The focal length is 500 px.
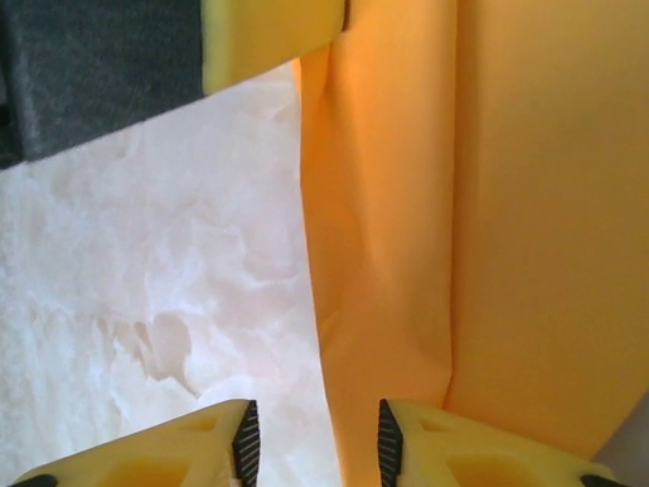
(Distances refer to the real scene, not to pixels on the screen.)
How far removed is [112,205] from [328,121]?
121 millimetres

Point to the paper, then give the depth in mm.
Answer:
[518,181], 89 mm

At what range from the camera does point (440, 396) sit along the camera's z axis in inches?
3.95

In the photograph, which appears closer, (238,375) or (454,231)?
(454,231)

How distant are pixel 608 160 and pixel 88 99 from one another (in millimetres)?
81

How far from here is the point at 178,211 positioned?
0.545 ft

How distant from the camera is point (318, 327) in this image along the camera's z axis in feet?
0.407

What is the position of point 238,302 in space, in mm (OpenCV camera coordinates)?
(-25, 17, 147)

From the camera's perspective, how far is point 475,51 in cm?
9.2

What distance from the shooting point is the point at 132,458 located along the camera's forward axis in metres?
0.070

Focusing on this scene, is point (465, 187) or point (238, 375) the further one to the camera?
point (238, 375)

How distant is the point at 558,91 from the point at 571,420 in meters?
0.056

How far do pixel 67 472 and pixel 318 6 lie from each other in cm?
9.4

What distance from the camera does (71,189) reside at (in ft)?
0.753

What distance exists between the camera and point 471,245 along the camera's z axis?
9.6cm

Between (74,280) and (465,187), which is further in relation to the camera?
(74,280)

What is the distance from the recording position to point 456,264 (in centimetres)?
9.8

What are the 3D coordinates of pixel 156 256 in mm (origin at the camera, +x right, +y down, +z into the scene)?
(-61, 5, 178)
